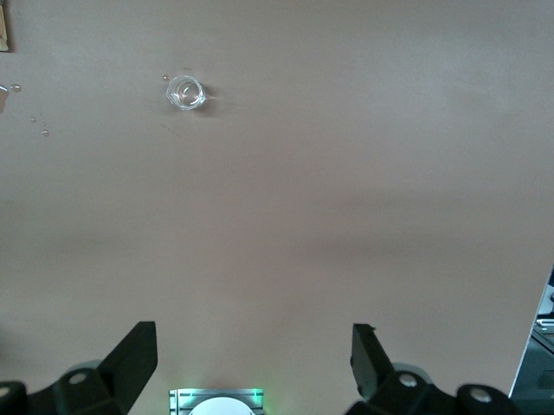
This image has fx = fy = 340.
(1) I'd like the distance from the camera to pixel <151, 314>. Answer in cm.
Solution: It's 64.4 centimeters away.
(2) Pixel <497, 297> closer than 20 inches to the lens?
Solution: No
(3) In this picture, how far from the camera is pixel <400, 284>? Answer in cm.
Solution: Around 67.1 centimeters.
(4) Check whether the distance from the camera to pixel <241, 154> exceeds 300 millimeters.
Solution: Yes
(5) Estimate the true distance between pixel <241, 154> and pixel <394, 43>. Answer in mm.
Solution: About 310 millimeters apart.
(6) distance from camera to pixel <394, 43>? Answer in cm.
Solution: It's about 54.3 centimeters away.
